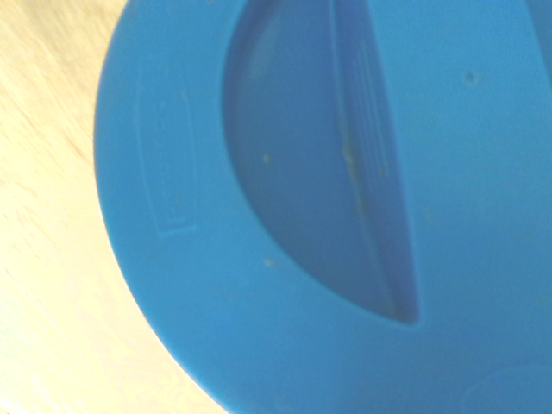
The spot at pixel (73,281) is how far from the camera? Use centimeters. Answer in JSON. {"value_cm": 39.2}
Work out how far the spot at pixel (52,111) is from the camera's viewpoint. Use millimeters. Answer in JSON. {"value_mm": 304}
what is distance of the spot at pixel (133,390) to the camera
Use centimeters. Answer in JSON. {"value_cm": 51.6}
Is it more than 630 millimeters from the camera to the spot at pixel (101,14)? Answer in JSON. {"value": false}
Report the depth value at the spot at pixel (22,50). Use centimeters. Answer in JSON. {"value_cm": 27.8}
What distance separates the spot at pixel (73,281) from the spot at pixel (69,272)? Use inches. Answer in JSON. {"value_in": 0.4}
